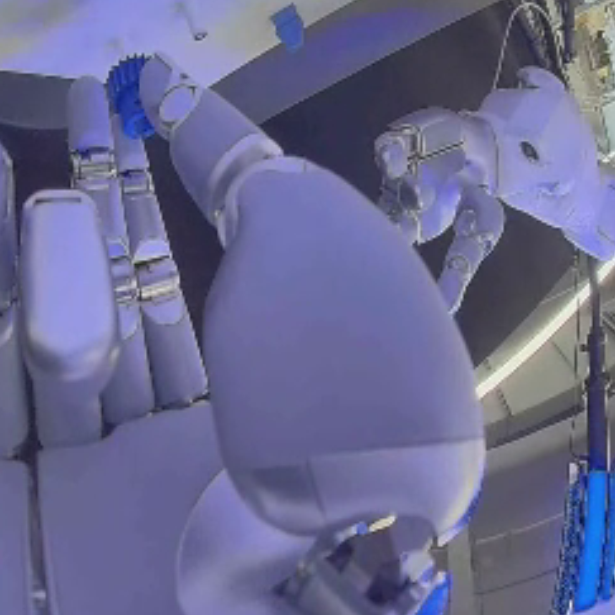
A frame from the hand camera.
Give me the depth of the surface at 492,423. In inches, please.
116.4in
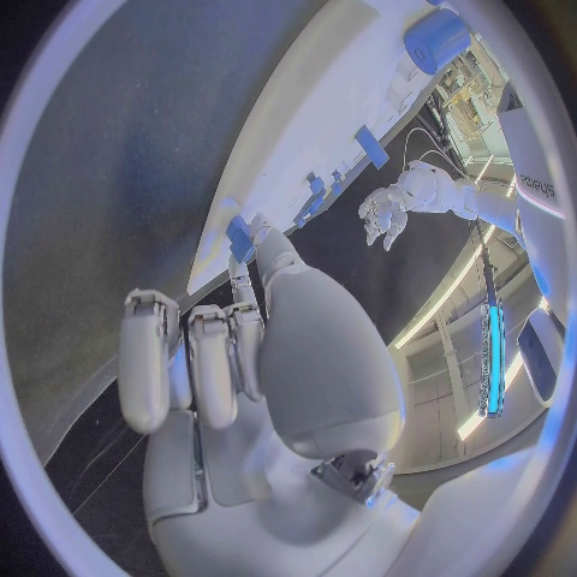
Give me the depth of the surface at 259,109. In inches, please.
2.2in
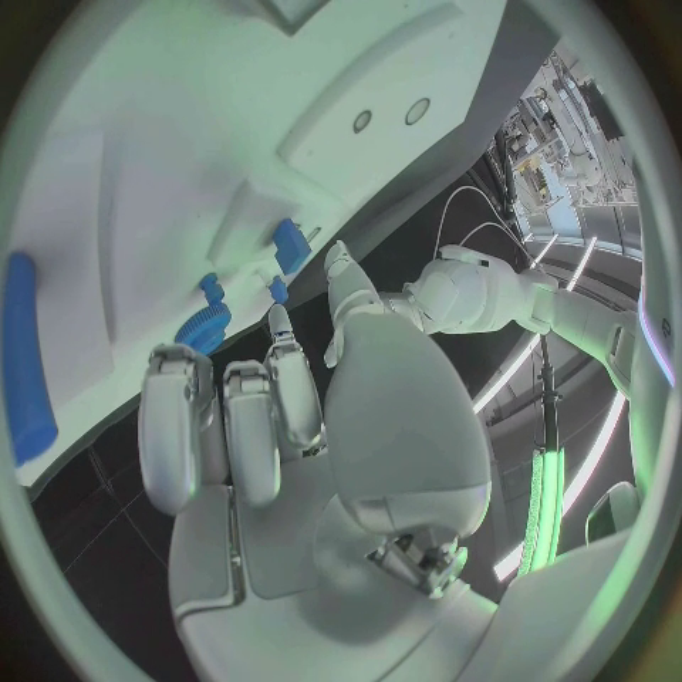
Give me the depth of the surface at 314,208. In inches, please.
5.5in
